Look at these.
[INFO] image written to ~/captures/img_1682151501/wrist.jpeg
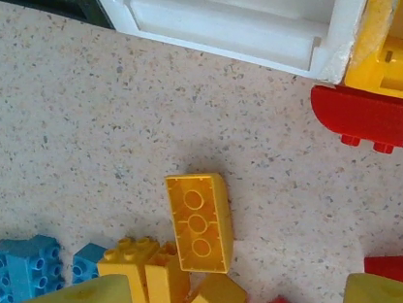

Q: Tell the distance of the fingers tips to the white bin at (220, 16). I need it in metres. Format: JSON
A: {"answer_m": 0.124}
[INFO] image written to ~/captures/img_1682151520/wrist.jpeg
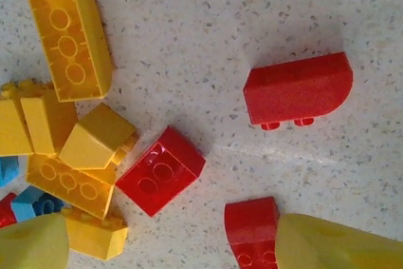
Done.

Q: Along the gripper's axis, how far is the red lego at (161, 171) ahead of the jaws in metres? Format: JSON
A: {"answer_m": 0.109}
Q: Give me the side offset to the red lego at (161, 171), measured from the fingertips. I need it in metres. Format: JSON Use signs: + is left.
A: {"left_m": 0.004}
